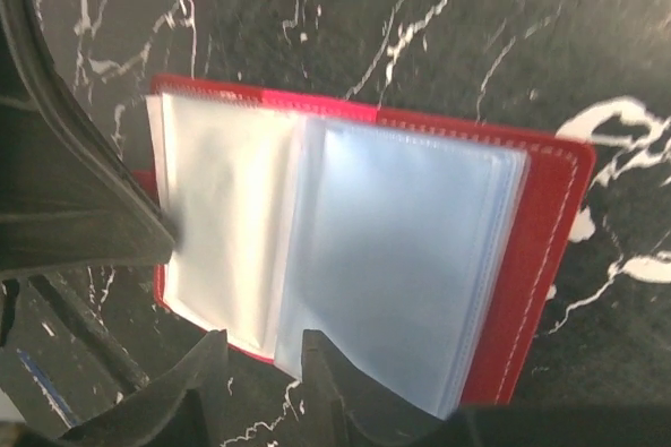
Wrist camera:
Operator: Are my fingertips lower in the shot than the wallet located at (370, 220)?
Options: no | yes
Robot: yes
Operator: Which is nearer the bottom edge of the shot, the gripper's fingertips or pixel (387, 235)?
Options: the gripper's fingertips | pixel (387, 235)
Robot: the gripper's fingertips
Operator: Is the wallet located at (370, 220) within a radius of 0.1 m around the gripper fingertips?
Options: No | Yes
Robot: Yes
